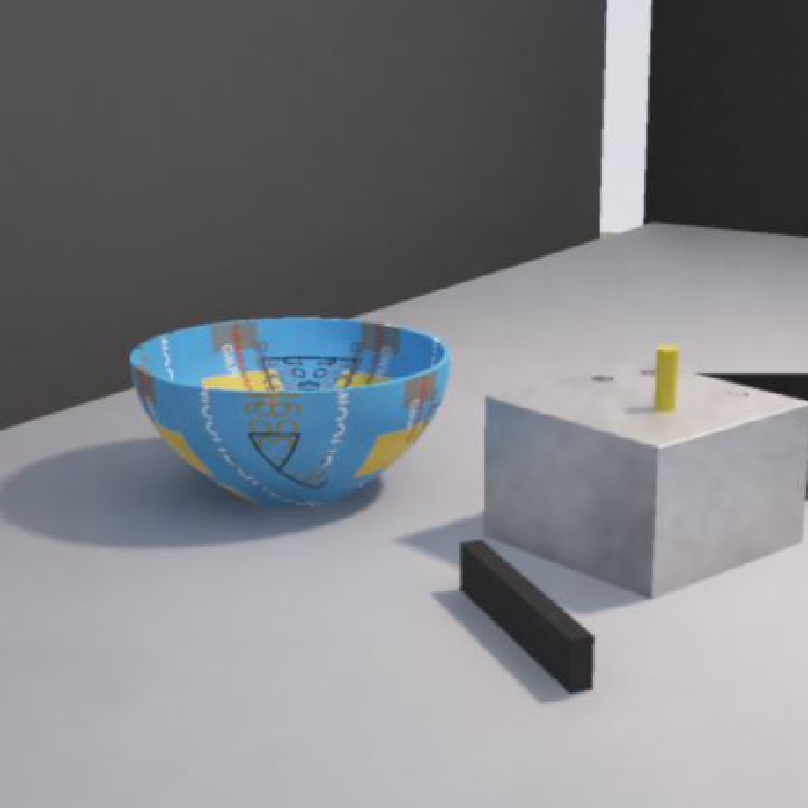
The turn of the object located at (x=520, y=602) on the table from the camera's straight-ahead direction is 20 deg.
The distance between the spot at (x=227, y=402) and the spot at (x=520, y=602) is 21 cm.
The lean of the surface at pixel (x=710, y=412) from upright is 90 deg.
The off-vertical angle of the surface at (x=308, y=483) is 46 deg.
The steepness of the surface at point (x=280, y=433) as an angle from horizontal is 70 deg.
